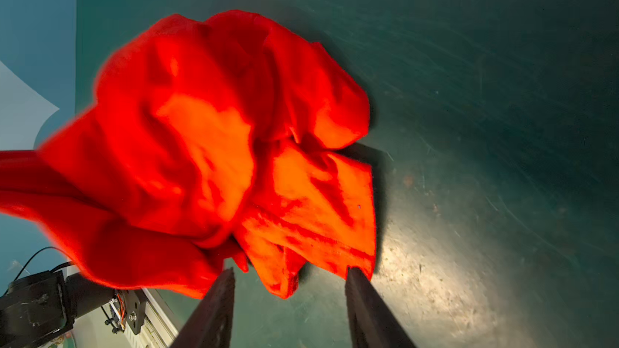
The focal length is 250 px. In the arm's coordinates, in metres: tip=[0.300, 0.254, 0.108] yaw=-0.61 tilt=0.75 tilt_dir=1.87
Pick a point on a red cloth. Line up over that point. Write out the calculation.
Red cloth: pixel (197, 161)
Going straight down, the gripper lands at: (360, 223)
Gap right in the picture ≈ -0.086 m
Gap up in the picture ≈ 0.039 m
Picture right, in the arm's axes = (cos(yaw), sin(yaw)) = (cos(-0.61), sin(-0.61)) = (0.820, -0.573)
Picture up, in the arm's axes = (-sin(yaw), cos(yaw)) = (0.573, 0.820)
Move = gap right × picture right + gap up × picture up = -0.086 × (0.820, -0.573) + 0.039 × (0.573, 0.820) = (-0.048, 0.081) m
New position = tip + move = (0.300, 0.254) + (-0.048, 0.081) = (0.252, 0.335) m
Distance to move = √((-0.048)² + 0.081²) = 0.094 m
Already lined up (within 0.02 m)? 0.094 ≥ 0.02, so no
